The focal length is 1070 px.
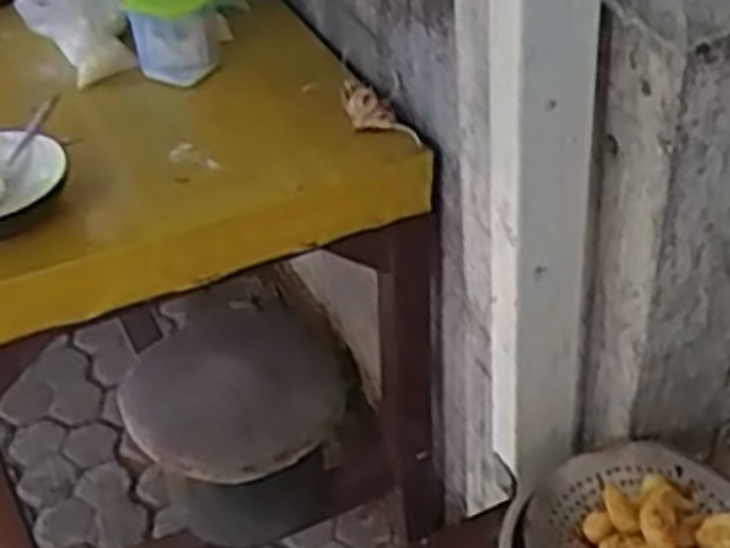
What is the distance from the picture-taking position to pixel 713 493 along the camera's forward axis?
803 mm

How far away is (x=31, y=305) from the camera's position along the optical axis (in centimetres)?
108.6

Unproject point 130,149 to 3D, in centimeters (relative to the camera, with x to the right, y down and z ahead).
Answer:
(-26.7, -14.1, 123.2)

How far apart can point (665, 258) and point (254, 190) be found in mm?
572

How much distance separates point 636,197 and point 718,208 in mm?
65

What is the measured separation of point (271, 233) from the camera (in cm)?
118.9

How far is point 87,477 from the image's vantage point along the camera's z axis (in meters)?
1.81

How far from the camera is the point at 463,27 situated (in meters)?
0.84

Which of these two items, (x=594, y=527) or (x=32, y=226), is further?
(x=32, y=226)

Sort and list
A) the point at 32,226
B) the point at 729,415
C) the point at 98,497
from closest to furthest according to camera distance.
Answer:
the point at 729,415 < the point at 32,226 < the point at 98,497

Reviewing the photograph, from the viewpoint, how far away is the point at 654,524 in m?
0.78

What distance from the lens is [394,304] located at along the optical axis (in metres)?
1.36

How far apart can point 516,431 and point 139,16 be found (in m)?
0.69

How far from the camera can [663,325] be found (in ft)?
2.53

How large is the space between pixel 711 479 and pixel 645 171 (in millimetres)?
268

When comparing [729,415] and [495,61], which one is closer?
[495,61]

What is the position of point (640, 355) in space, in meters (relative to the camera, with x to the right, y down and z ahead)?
(0.206, 0.061, 0.799)

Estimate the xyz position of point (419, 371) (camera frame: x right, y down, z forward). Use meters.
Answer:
(0.075, 0.135, 1.483)

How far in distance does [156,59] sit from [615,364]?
74.5 centimetres

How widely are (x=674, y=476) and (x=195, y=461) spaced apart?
2.137 feet

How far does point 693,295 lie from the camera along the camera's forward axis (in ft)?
2.55

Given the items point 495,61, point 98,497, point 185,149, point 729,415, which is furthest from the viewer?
point 98,497
